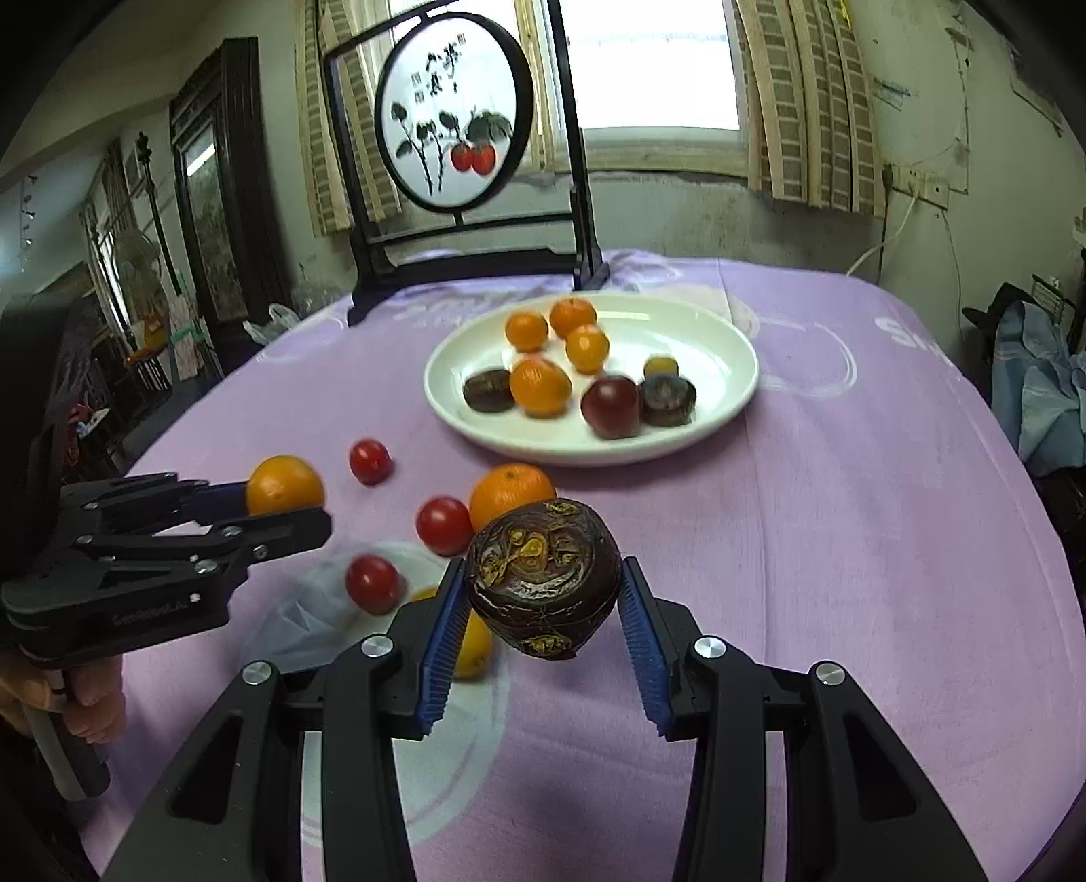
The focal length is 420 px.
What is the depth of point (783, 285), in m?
0.433
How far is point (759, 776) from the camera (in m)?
0.042
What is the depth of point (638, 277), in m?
0.505
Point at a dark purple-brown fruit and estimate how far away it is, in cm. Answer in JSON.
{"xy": [544, 577], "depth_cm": 10.3}
